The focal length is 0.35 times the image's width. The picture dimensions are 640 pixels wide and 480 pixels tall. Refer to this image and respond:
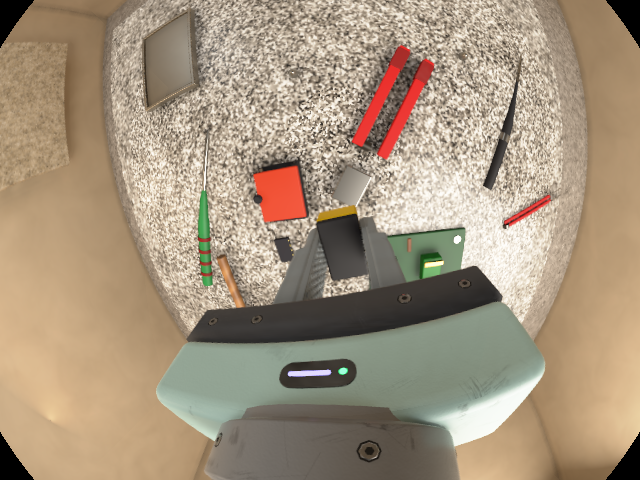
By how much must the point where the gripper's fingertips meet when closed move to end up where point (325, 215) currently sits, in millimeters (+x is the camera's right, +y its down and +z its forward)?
(-16, -15, -20)

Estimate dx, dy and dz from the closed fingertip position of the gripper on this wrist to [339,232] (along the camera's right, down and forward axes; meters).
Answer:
(-0.006, -0.002, -0.029)

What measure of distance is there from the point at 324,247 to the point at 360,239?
2.6cm

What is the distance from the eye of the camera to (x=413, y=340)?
0.158ft

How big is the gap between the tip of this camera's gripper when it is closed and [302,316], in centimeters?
12.1

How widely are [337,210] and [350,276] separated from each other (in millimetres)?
51

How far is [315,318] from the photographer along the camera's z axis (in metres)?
0.068

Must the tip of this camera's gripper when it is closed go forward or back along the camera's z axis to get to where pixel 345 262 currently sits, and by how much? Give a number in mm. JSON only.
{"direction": "back", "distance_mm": 20}

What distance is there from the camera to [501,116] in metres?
0.276

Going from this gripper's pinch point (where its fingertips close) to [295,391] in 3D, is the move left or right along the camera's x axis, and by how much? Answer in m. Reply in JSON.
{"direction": "left", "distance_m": 0.025}

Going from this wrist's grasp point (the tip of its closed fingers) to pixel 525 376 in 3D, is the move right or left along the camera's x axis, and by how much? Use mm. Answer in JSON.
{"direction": "right", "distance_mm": 24}

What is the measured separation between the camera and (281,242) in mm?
419

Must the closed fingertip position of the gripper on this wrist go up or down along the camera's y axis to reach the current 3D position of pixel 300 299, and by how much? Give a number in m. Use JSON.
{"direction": "down", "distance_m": 0.030}

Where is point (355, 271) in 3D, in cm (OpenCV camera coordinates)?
(2.7, 2.4, 16.7)

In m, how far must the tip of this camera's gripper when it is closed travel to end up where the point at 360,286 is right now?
0.293

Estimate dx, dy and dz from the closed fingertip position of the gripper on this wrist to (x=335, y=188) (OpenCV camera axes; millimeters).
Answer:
(5, -79, 167)

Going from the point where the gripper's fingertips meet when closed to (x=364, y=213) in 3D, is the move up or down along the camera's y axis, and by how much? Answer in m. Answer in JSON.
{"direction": "up", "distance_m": 0.043}

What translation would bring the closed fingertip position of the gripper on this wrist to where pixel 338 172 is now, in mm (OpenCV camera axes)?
(11, -109, 178)

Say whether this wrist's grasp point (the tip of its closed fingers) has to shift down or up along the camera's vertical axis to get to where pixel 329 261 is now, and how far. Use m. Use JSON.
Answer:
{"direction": "down", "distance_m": 0.019}

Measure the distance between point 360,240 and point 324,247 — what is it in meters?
0.026
